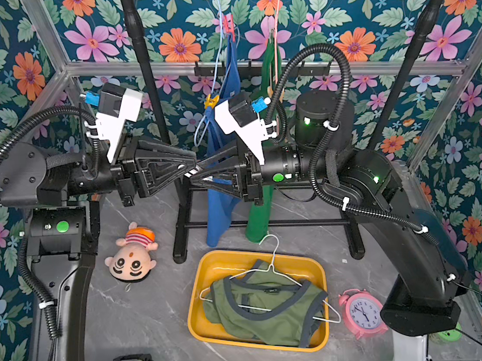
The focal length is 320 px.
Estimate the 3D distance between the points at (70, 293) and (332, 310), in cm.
62.4
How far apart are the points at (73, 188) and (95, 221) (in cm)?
5.5
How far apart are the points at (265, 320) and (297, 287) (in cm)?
11.8
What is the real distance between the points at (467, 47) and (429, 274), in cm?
81.8
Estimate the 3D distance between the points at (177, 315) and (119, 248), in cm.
25.0
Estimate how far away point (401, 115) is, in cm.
110.5
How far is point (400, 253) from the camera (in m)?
0.43
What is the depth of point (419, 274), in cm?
44.2
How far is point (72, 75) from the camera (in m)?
0.95
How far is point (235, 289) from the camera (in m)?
0.85
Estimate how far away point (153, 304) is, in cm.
89.3
